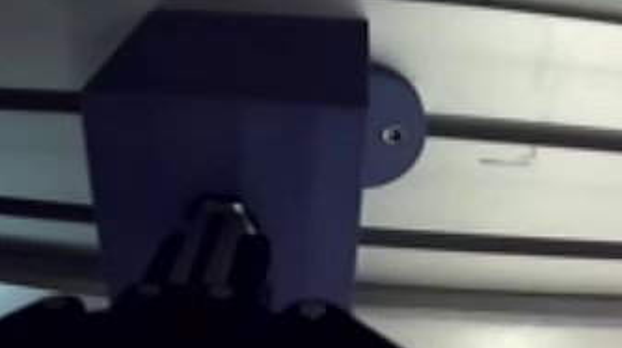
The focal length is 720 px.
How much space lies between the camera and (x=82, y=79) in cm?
25.1

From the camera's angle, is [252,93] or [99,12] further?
[99,12]

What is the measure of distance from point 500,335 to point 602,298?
48 mm

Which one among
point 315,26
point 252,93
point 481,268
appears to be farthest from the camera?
point 481,268

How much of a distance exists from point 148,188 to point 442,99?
0.360ft

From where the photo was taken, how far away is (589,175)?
10.05 inches

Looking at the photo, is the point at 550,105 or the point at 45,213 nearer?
the point at 550,105

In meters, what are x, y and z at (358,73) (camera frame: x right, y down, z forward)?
(0.013, -0.027, 0.192)

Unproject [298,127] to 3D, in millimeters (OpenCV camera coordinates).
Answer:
(-3, -11, 177)

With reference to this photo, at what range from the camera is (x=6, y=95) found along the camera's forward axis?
0.263m

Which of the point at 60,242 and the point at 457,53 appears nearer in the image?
the point at 457,53

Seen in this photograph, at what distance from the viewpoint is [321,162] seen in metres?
0.181

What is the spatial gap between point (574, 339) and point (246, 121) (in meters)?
0.186

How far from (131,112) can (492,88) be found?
0.415ft

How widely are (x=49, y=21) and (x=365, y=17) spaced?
0.113 m

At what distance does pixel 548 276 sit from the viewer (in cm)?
28.2

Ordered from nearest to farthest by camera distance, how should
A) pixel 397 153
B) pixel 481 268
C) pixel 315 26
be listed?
pixel 315 26 → pixel 397 153 → pixel 481 268

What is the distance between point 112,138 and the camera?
0.596 feet

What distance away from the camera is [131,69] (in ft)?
0.619

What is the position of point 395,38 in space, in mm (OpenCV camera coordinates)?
(28, -46, 235)

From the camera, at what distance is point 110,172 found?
0.613 feet

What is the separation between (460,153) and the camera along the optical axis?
0.835 feet
